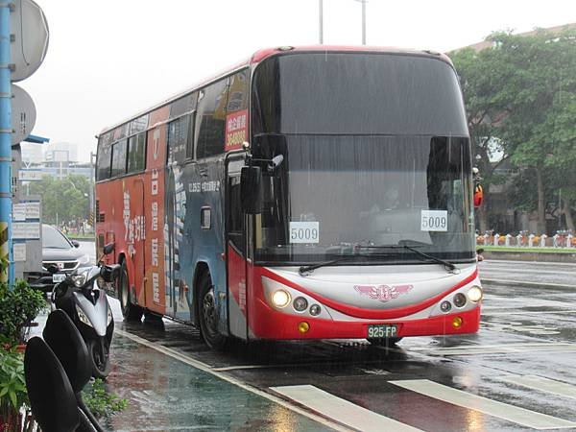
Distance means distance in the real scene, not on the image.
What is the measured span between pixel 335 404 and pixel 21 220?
729 centimetres

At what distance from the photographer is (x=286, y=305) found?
10.6m

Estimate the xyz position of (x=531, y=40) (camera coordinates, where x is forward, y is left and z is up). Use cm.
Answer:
(6384, -1488, 1071)

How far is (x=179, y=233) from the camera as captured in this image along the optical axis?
14211 millimetres

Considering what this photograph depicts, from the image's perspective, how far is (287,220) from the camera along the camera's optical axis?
10.7 m

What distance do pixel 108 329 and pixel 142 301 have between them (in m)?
5.80

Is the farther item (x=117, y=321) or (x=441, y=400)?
(x=117, y=321)

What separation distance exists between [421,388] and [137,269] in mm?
7855

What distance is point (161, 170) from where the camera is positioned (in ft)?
49.6

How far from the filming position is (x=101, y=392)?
600cm

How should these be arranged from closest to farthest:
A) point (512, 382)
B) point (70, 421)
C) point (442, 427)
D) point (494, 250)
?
point (70, 421) < point (442, 427) < point (512, 382) < point (494, 250)

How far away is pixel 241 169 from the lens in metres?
10.6

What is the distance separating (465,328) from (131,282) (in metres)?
7.64

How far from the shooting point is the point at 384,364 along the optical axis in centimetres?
1159

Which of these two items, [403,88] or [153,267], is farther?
[153,267]

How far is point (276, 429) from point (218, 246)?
15.3ft

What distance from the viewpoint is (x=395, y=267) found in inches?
426

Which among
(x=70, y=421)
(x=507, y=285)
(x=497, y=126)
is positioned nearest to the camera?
(x=70, y=421)

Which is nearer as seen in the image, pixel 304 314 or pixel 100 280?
pixel 304 314

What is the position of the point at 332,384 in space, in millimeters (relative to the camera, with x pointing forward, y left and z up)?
(10172, -435, -1641)

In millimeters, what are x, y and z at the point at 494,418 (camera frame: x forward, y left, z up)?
(8281, -1640, -1602)

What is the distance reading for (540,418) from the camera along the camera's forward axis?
825cm

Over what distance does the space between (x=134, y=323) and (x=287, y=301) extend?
7289mm
